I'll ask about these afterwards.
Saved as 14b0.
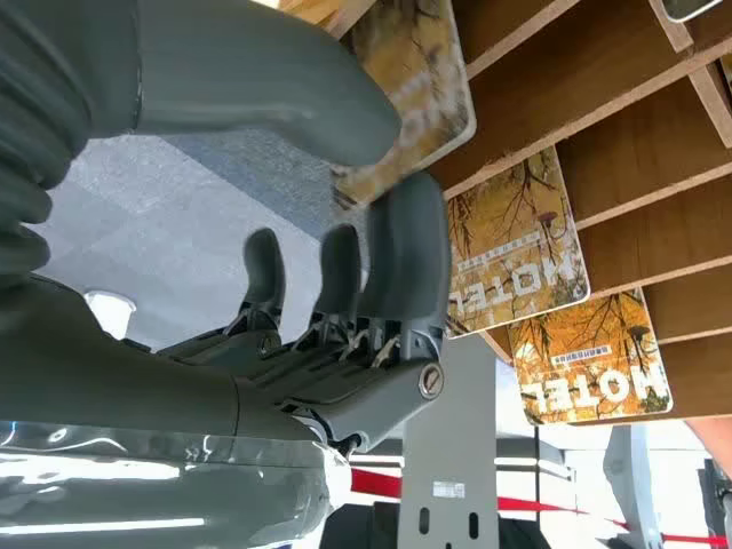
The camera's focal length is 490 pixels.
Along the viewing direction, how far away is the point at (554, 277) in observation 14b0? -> Looks like 166 millimetres.
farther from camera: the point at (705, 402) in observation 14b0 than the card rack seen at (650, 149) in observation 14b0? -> yes
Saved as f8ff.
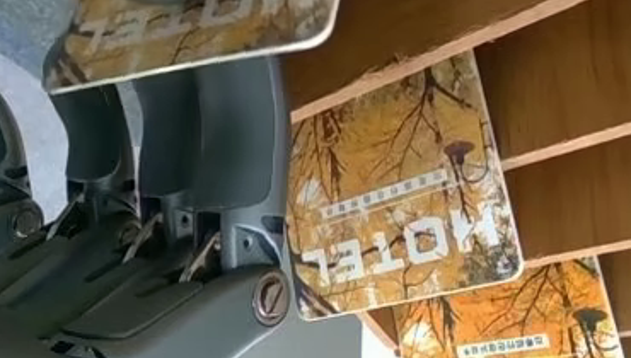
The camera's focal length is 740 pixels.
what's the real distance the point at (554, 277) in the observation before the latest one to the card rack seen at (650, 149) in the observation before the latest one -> Close to 50 millimetres.
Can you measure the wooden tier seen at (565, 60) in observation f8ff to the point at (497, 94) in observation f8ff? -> Approximately 17 millimetres.
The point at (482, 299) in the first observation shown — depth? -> It's 186 millimetres away.
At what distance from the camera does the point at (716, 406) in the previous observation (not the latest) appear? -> Looks like 187 millimetres.
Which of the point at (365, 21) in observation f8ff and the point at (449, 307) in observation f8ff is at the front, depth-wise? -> The point at (365, 21) in observation f8ff is nearer.
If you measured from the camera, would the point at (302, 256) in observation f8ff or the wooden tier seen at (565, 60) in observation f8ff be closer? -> It's the wooden tier seen at (565, 60) in observation f8ff.
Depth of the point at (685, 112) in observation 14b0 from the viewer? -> Depth: 144 millimetres.
